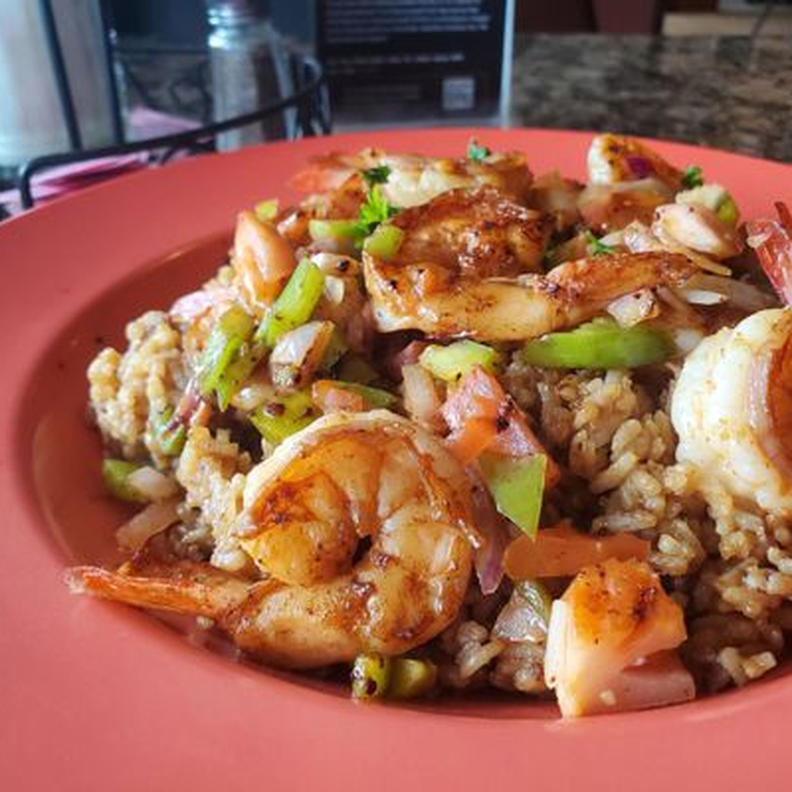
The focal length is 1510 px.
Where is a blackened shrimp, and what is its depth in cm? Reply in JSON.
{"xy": [333, 549], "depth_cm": 26.1}
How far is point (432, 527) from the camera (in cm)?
26.2
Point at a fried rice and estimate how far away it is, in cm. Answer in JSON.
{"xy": [596, 488], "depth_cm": 28.6}
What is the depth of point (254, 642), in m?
0.264
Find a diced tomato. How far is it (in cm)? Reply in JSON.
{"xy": [616, 642], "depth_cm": 25.1}
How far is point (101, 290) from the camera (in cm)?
35.9
